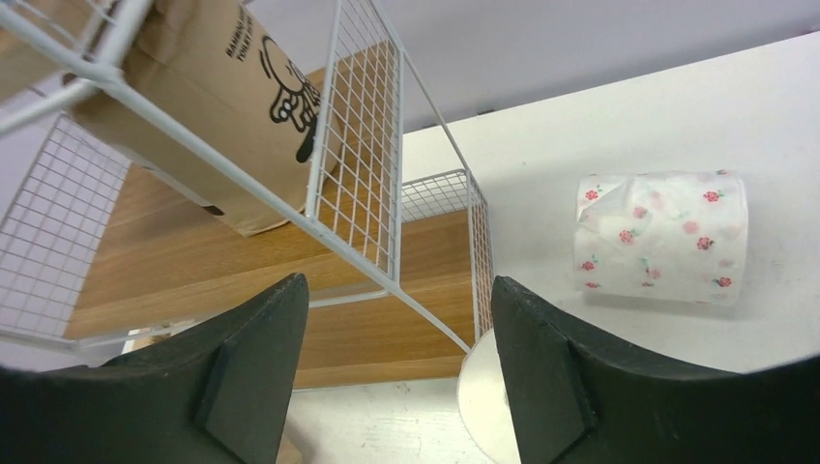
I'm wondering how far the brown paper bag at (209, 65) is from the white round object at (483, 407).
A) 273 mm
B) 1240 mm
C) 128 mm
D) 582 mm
A) 273 mm
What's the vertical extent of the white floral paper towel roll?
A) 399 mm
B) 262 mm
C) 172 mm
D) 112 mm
D) 112 mm
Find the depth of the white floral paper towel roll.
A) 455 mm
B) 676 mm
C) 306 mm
C) 306 mm
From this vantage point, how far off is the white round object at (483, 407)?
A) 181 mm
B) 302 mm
B) 302 mm
